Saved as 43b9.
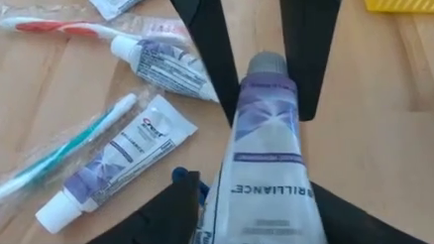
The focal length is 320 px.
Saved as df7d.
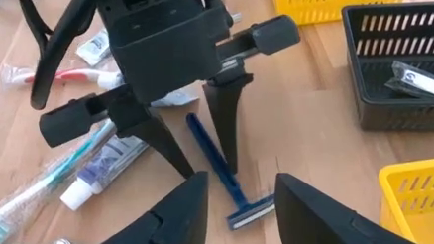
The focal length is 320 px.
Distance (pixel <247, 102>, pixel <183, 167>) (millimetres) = 95
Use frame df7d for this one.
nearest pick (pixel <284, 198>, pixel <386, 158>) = pixel <284, 198>
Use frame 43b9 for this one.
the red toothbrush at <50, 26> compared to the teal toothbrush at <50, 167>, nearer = teal toothbrush
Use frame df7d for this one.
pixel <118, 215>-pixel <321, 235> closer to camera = pixel <321, 235>
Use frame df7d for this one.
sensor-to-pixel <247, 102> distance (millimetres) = 304
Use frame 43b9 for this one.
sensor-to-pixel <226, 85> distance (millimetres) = 108
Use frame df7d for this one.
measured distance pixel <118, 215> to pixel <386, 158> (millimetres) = 215
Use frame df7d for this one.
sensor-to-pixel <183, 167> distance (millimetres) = 246
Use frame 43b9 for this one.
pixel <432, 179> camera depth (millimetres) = 190
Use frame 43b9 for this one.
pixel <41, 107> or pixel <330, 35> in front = pixel <330, 35>
